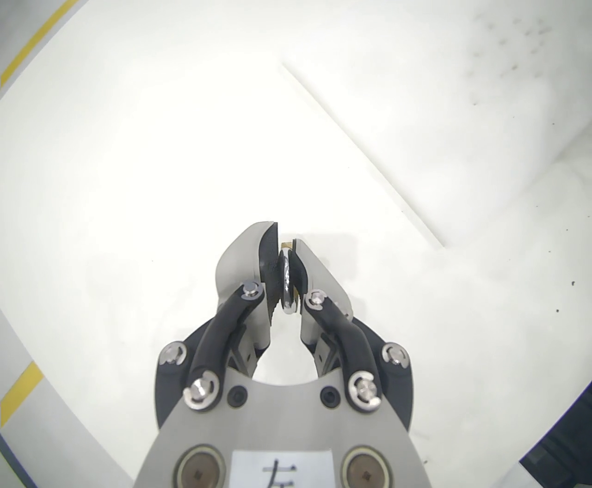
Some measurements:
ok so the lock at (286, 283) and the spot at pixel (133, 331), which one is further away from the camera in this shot spot at pixel (133, 331)
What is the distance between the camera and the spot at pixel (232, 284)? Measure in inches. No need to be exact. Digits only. 3
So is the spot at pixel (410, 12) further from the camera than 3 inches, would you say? Yep
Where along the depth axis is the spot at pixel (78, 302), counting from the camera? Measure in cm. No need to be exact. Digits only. 18
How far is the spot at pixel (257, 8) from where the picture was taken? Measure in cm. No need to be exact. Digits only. 17
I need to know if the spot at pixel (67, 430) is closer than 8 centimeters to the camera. Nope
